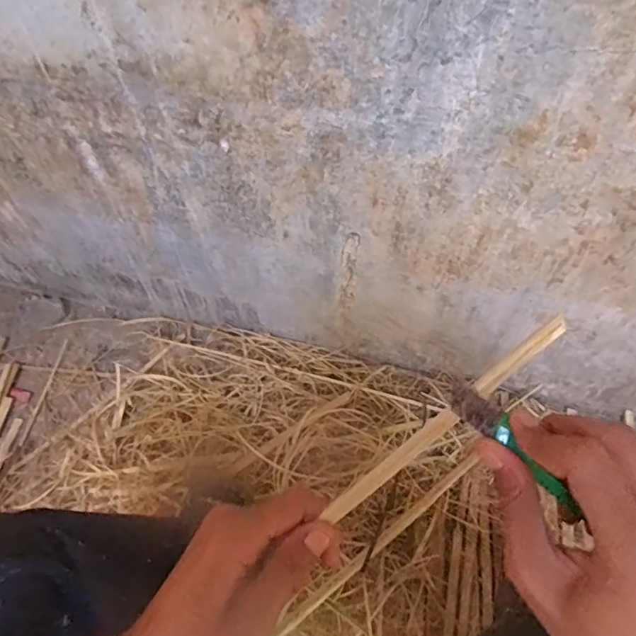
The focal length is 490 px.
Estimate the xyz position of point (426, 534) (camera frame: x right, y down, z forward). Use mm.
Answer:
(189, 375, 855)

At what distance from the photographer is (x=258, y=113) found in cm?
62.6

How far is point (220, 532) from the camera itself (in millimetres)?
279

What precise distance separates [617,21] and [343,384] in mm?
707

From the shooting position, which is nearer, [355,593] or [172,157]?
[172,157]

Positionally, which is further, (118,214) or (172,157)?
(118,214)

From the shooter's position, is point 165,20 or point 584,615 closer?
point 584,615

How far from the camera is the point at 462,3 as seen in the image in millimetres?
467

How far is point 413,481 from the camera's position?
88.7 centimetres

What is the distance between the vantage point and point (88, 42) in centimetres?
59.9

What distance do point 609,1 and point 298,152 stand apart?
0.367m

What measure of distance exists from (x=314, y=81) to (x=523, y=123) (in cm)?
24.0

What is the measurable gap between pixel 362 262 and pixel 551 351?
383 mm

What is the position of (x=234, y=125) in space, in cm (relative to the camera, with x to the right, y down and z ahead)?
(-11.1, -25.4, 65.0)

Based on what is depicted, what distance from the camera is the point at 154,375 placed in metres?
1.022

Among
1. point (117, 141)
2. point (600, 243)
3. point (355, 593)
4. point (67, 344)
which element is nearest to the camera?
point (600, 243)

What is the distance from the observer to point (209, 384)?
1001 millimetres

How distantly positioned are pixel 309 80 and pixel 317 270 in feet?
1.131

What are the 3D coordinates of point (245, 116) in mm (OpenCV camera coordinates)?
(-94, -260, 636)

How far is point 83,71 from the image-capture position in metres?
0.634

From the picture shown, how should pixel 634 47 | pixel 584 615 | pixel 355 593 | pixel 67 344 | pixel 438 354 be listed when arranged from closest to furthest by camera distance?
1. pixel 584 615
2. pixel 634 47
3. pixel 355 593
4. pixel 438 354
5. pixel 67 344

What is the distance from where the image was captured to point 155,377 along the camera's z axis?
3.351ft

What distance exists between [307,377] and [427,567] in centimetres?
40.2
